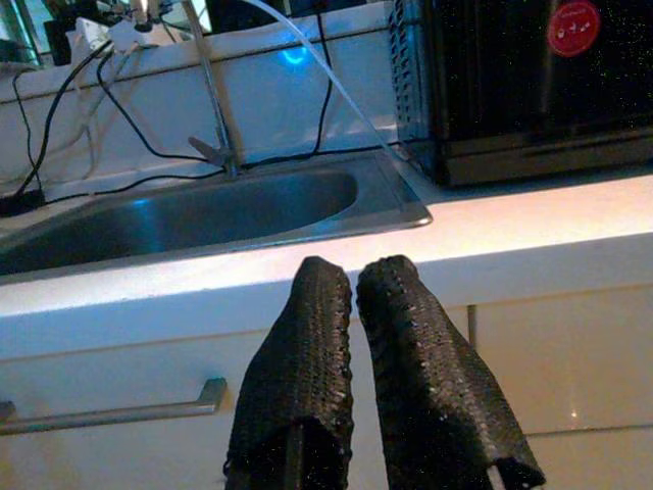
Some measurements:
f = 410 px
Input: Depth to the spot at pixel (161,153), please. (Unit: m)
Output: 0.759 m
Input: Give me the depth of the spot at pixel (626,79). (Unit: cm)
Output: 37.8 cm
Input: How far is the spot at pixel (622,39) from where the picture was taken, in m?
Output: 0.370 m
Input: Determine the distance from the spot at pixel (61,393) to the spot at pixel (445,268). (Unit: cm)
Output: 30.3 cm
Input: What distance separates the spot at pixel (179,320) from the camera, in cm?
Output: 28.5 cm
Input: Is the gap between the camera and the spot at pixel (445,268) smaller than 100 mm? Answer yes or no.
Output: no
